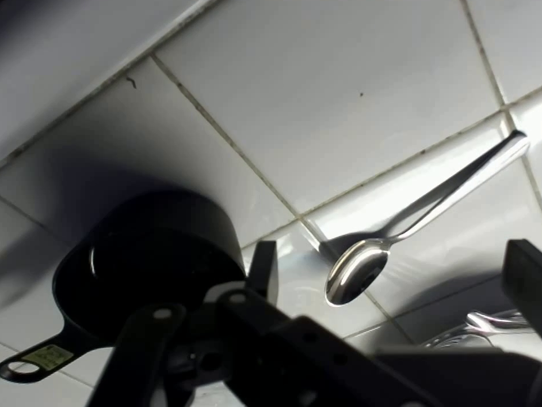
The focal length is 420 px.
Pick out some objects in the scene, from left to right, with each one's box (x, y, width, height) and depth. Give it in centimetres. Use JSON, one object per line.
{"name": "metal spoon", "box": [326, 130, 204, 176], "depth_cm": 23.6}
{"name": "shiny metal utensil", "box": [465, 311, 65, 25], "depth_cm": 26.4}

